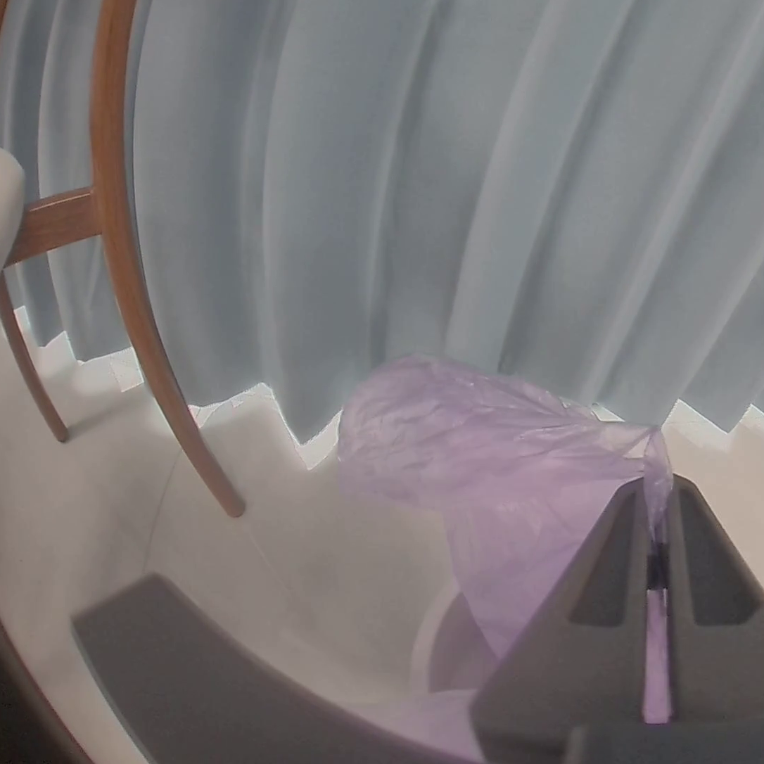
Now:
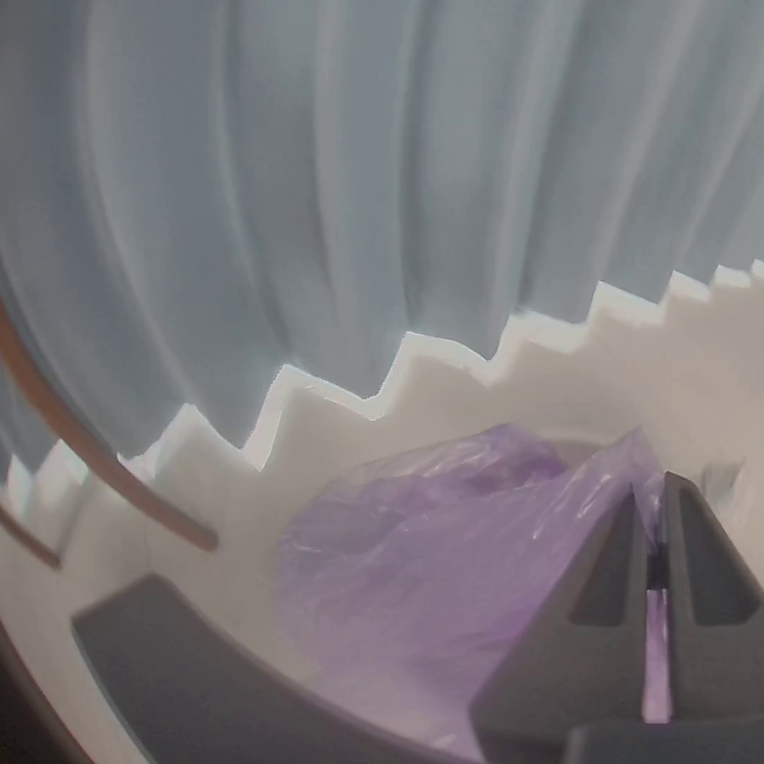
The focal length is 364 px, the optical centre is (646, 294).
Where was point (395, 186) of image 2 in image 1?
[523, 268]
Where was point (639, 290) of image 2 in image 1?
[713, 416]
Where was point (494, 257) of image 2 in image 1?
[595, 355]
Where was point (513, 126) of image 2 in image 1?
[643, 247]
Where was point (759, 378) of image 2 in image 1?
out of view
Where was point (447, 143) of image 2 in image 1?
[579, 246]
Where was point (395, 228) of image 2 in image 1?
[511, 305]
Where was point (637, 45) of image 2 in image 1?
[759, 191]
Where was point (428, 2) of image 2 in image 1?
[589, 120]
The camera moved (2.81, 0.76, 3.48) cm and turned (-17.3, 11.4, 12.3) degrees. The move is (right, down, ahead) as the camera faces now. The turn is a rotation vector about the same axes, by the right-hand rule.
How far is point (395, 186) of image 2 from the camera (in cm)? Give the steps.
Match in image 1: (523, 268)
Lens distortion: too large to triangulate
Depth by eye ~ 37.0 cm
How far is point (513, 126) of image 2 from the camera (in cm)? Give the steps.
Match in image 1: (643, 247)
Lens distortion: too large to triangulate
Depth by eye ~ 34.0 cm
